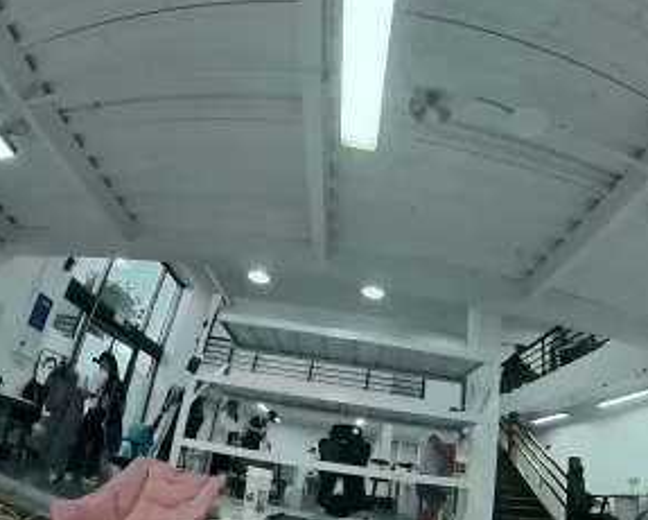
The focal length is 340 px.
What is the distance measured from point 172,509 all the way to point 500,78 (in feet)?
9.521

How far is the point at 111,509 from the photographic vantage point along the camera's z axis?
1.356 meters

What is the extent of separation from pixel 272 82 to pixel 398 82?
2.294ft

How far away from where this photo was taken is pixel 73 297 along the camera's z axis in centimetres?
500.4

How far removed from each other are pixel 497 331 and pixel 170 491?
9.165 feet

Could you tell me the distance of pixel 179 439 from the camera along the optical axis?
1833 mm

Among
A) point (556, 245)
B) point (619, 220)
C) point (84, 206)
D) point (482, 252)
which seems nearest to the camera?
point (619, 220)

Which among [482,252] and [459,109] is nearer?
[459,109]

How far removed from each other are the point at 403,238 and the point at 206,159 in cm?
166.6

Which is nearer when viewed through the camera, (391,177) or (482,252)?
(391,177)

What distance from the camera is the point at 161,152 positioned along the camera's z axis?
8.669 feet

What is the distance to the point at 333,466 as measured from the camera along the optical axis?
67.83 inches

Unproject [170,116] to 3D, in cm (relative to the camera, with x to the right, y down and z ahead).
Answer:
(-102.3, -100.5, 234.8)

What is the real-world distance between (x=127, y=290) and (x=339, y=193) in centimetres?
552.2

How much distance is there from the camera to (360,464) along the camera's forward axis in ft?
8.686

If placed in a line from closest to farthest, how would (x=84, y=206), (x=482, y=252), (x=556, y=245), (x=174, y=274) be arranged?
(x=556, y=245) < (x=482, y=252) < (x=84, y=206) < (x=174, y=274)

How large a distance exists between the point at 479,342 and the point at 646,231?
1.643m

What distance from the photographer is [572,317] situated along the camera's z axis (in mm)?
2804

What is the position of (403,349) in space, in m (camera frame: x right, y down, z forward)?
(0.531, 0.585, 2.215)

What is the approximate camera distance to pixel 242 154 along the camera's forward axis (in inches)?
100.97

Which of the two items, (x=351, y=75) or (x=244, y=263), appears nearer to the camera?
(x=351, y=75)

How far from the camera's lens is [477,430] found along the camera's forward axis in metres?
2.086

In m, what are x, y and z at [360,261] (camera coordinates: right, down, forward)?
(0.324, 0.003, 3.178)
